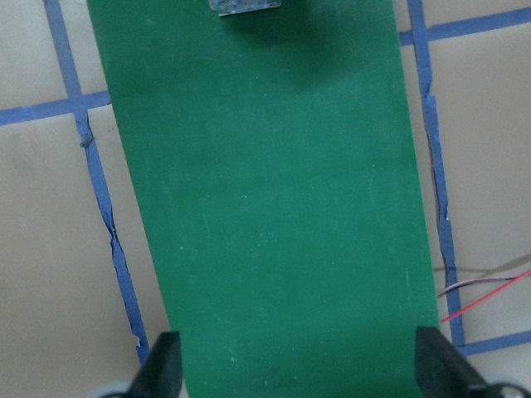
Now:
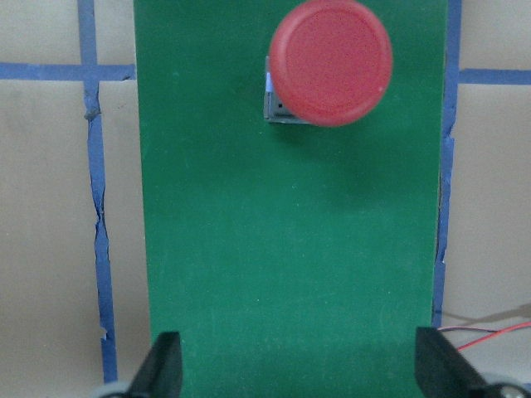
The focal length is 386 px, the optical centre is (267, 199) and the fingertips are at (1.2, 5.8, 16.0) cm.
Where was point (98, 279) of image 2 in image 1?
[122, 291]
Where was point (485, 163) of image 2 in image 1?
[471, 114]
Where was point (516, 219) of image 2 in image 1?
[514, 162]
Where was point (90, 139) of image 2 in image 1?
[89, 165]
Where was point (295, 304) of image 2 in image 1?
[296, 288]
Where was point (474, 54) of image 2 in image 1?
[438, 8]
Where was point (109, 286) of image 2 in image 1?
[133, 297]
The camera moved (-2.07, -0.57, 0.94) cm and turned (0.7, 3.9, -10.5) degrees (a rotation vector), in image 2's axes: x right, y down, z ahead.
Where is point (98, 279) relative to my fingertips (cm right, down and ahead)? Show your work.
Same point in image 1: (122, 291)
Lens distortion: small
Corrected for the turn = (122, 291) rotated by (-0.7, -3.9, 10.5) degrees = (75, 267)
Disparity in x = 75 - 98 = -23 px
Pixels from centre = 75 - 267 = -192 px
Depth = (focal length × move right - pixels from centre × move ahead) / disparity = (386 × (-2.07) - (-192) × 0.94) / (-23) = (-799.02 - (-180.48)) / (-23) = -618.54 / (-23) = 26.9 cm
Right of the camera = (x - centre x) × depth / focal length = (98 - 267) × 26.9 / 386 = -11.8 cm
Down from the camera = (y - centre y) × depth / focal length = (279 - 199) × 26.9 / 386 = 5.6 cm
From the fingertips = (right, down, depth) - fingertips = (-11.8, 5.6, 26.9) - (1.2, 5.8, 16.0) = (-13.0, -0.2, 10.9) cm
Between the fingers? no
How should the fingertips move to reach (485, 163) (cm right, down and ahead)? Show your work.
Same point in image 1: (471, 114)
Lens distortion: small
Corrected for the turn = (471, 114) rotated by (-0.7, -3.9, 10.5) degrees = (449, 157)
Disparity in x = 449 - 485 = -36 px
Pixels from centre = 449 - 267 = 182 px
Depth = (focal length × move right - pixels from centre × move ahead) / disparity = (386 × (-2.07) - 182 × 0.94) / (-36) = (-799.02 - 171.08) / (-36) = -970.1 / (-36) = 26.9 cm
Right of the camera = (x - centre x) × depth / focal length = (485 - 267) × 26.9 / 386 = 15.2 cm
Down from the camera = (y - centre y) × depth / focal length = (163 - 199) × 26.9 / 386 = -2.5 cm
From the fingertips = (right, down, depth) - fingertips = (15.2, -2.5, 26.9) - (1.2, 5.8, 16.0) = (14.0, -8.3, 10.9) cm
Between the fingers? no
